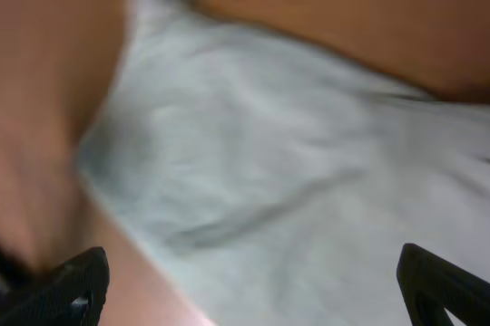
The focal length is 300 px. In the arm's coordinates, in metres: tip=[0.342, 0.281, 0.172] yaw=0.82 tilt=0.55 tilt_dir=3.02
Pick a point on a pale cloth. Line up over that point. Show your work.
Pale cloth: pixel (308, 182)
Where the gripper would land: (319, 202)
Error right in the image ≈ -0.010 m
Error up in the image ≈ 0.018 m
Image right, in the arm's axes = (cos(yaw), sin(yaw)) = (cos(0.82), sin(0.82)) = (0.682, 0.731)
Image up, in the arm's axes = (-sin(yaw), cos(yaw)) = (-0.731, 0.682)
Move = error right · image right + error up · image up = -0.010 · (0.682, 0.731) + 0.018 · (-0.731, 0.682) = (-0.020, 0.005) m
Target = tip + move = (0.342, 0.281) + (-0.020, 0.005) = (0.322, 0.286) m
Distance to move = √((-0.020)² + 0.005²) = 0.021 m
Already lined up (within 0.02 m)? 0.021 ≥ 0.02, so no
